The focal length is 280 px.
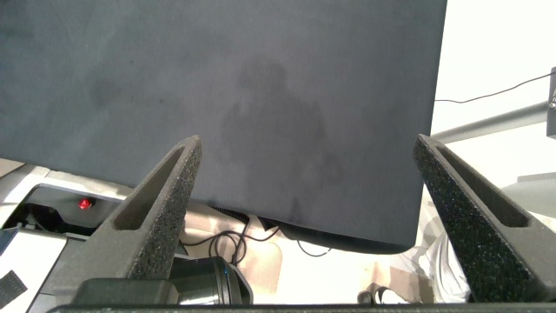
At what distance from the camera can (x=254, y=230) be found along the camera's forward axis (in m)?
1.100

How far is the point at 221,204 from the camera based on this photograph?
1.099 ft

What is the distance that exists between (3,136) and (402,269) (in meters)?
1.317

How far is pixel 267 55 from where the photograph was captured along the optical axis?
36.7 cm

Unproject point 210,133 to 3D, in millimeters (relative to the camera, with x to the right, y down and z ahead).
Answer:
(-86, -28, 342)

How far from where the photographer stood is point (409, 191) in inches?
15.08

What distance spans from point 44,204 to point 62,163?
24.26 inches

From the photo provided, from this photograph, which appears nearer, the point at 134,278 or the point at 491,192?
the point at 134,278

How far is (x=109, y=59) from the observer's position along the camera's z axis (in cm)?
33.0

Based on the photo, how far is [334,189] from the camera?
1.192ft

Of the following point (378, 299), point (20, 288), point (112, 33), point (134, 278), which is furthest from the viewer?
point (378, 299)

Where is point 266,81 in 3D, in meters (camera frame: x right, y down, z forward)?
(-0.020, -0.097, 0.363)

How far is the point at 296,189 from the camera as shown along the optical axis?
354 millimetres

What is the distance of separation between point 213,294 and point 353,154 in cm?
24.5

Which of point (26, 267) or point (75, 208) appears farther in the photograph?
point (75, 208)

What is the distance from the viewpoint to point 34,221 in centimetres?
75.6

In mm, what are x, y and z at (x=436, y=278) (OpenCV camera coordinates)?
(522, 411, 946)

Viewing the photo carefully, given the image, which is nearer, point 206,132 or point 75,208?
point 206,132

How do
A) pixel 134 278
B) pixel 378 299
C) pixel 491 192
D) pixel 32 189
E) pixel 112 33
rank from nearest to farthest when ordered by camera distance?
1. pixel 134 278
2. pixel 491 192
3. pixel 112 33
4. pixel 32 189
5. pixel 378 299

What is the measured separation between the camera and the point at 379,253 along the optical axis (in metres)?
0.390

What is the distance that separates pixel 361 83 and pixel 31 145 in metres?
0.401

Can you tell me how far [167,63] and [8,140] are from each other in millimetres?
186

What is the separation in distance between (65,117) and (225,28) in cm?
21.4
